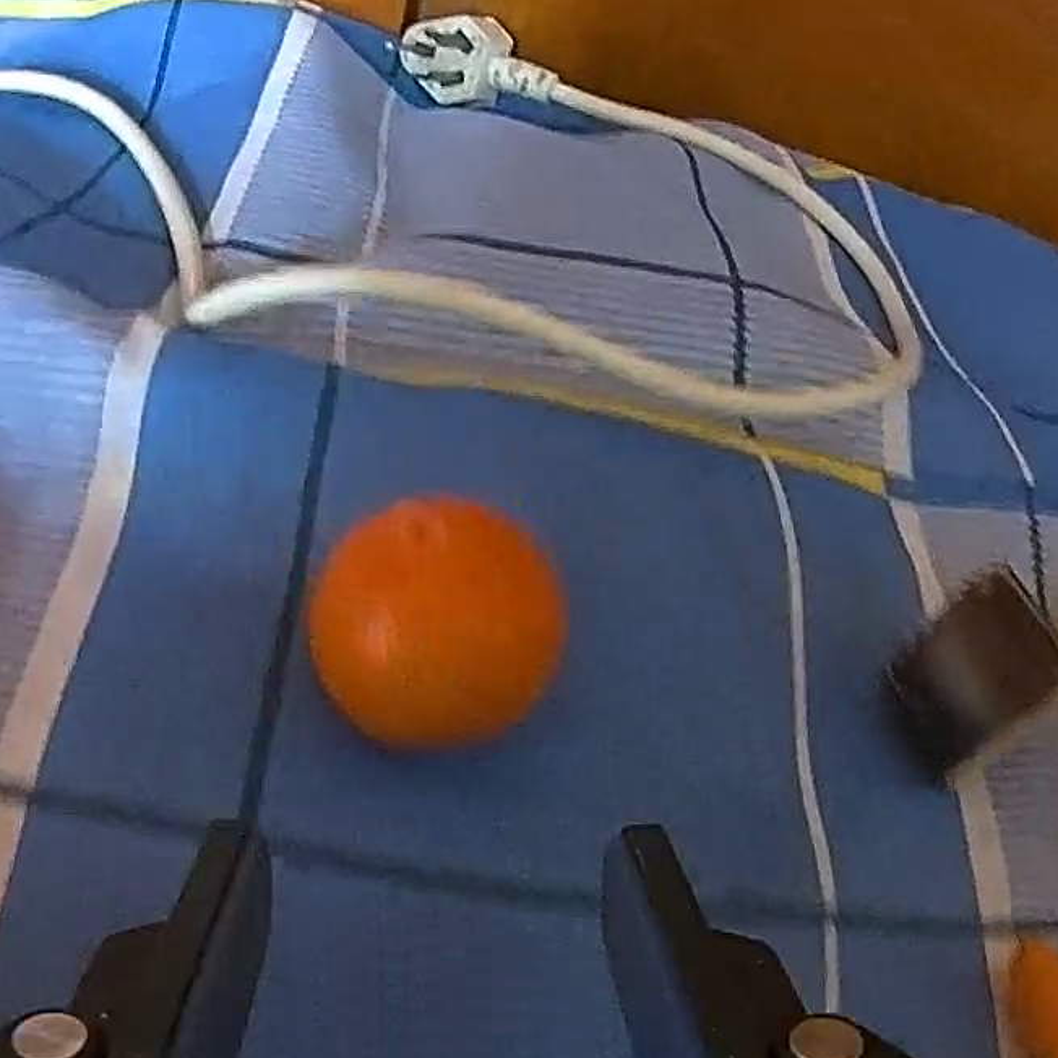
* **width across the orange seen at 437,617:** 3.9 cm
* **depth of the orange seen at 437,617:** 14.0 cm
